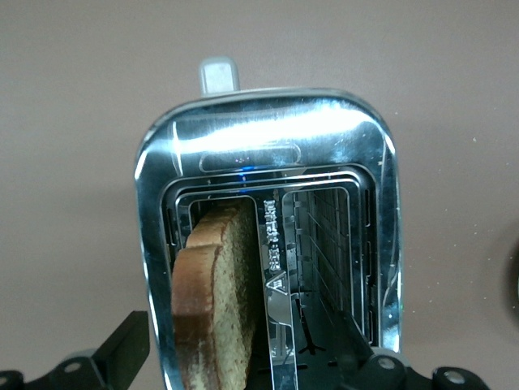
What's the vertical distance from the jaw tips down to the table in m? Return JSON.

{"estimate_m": 0.203}

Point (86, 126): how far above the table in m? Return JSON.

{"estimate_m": 0.000}

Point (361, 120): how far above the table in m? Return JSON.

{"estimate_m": 0.184}

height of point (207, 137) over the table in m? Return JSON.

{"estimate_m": 0.185}

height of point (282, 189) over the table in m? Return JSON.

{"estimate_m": 0.185}

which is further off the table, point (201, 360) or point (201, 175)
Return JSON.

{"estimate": "point (201, 360)"}

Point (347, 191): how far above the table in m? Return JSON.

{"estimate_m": 0.183}

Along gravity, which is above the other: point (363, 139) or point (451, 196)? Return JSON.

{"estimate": "point (363, 139)"}

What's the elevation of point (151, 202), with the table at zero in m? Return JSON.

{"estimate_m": 0.184}

